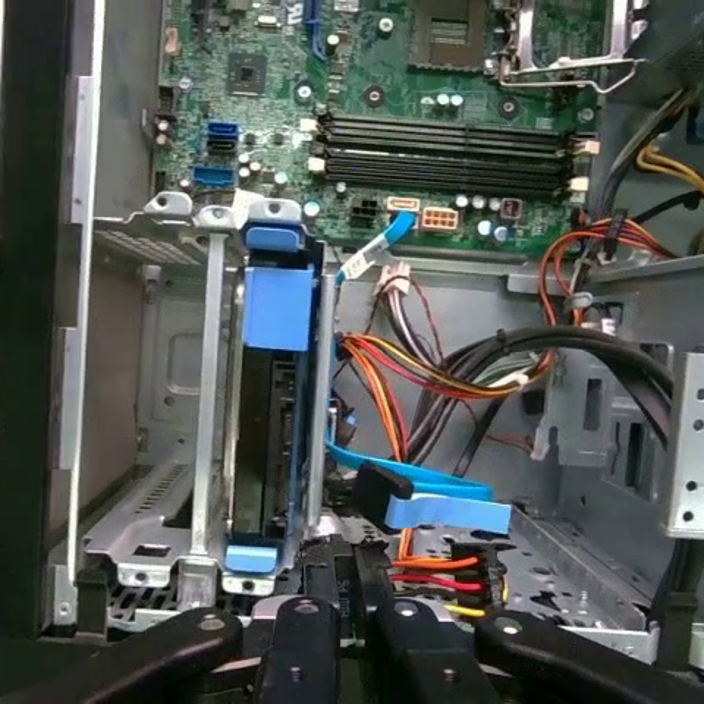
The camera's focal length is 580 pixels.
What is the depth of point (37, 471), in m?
0.17
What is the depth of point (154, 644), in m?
0.10
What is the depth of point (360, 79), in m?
0.32
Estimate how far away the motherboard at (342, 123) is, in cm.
32.1
